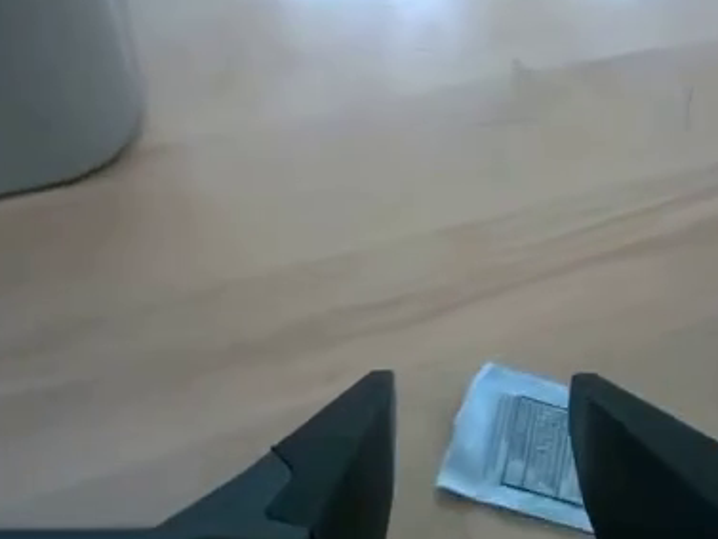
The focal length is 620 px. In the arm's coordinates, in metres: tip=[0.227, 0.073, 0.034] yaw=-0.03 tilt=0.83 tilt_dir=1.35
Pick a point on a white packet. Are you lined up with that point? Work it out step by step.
White packet: pixel (509, 461)
Spot straight below the gripper: (446, 449)
Gap right in the image ≈ 0.015 m
Gap up in the image ≈ -0.002 m
Image right, in the arm's axes = (cos(yaw), sin(yaw)) = (cos(-0.03), sin(-0.03)) = (1.000, -0.030)
Image up, in the arm's axes = (-sin(yaw), cos(yaw)) = (0.030, 1.000)
Move = gap right × image right + gap up × image up = 0.015 × (1.000, -0.030) + (-0.002) × (0.030, 1.000) = (0.015, -0.002) m
Target = tip + move = (0.227, 0.073) + (0.015, -0.002) = (0.242, 0.071) m
Distance to move = √(0.015² + (-0.002)²) = 0.015 m
Lined up (within 0.02 m)? 0.015 < 0.02, so yes
